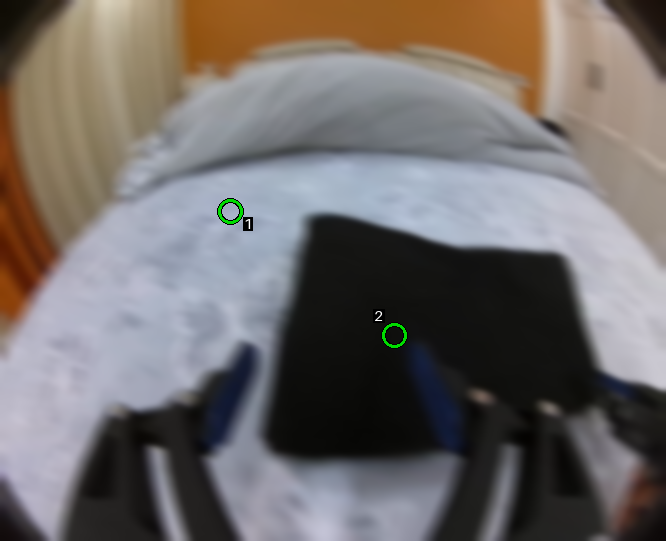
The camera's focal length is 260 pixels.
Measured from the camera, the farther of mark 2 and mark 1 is mark 1.
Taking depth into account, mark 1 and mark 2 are 34.9 cm apart.
